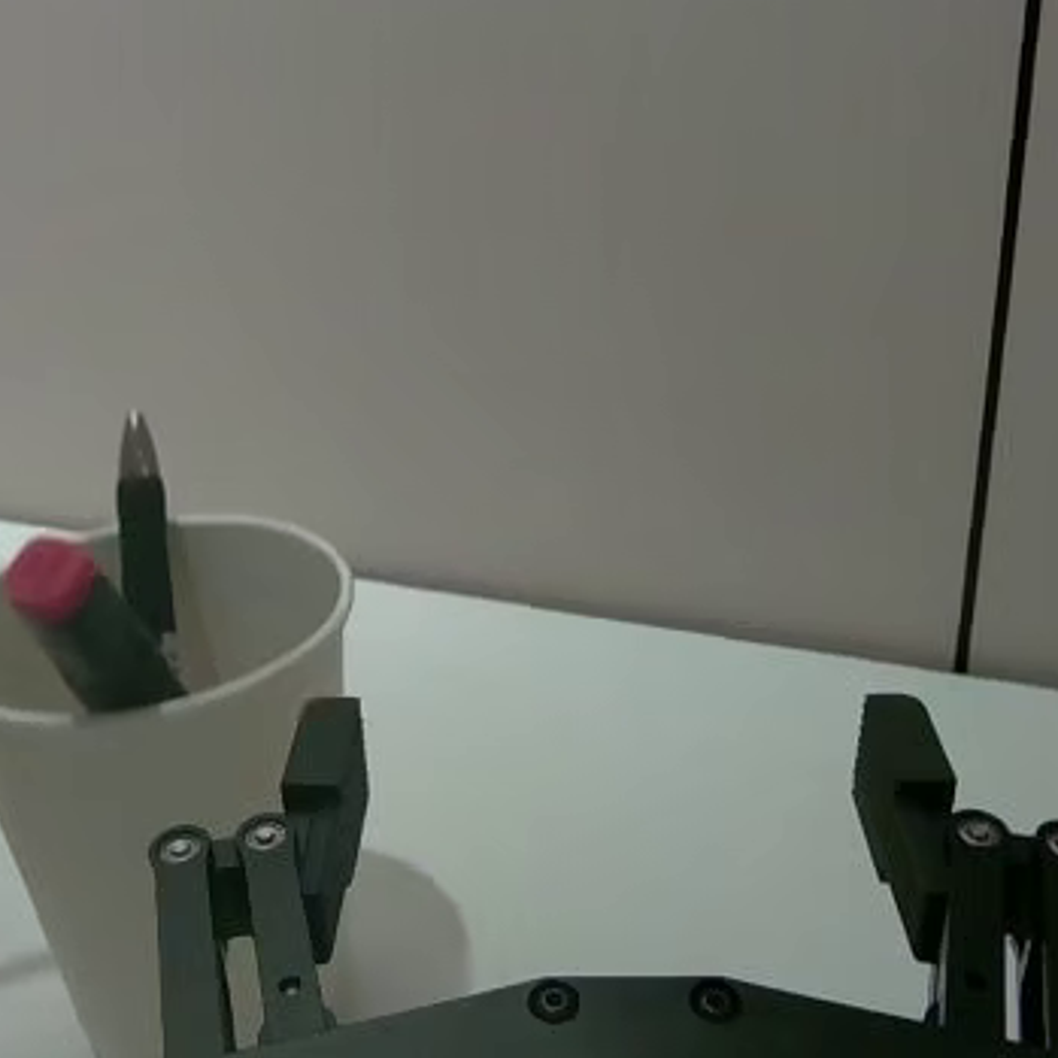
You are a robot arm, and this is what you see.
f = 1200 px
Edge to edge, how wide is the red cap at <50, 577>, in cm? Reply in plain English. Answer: Edge to edge, the red cap at <50, 577> spans 1.4 centimeters.
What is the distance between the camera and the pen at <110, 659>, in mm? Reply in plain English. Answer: The pen at <110, 659> sits 210 millimeters from the camera.
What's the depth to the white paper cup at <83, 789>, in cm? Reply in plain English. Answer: Seen from the camera, the white paper cup at <83, 789> lies at a depth of 22.4 centimeters.
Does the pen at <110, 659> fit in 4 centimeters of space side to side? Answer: yep
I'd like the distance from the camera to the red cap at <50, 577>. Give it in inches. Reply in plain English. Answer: From the lens, the red cap at <50, 577> is about 7.7 inches away.
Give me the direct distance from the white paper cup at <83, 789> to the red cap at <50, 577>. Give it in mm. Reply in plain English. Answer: Between the white paper cup at <83, 789> and the red cap at <50, 577>, the distance is 52 millimeters.
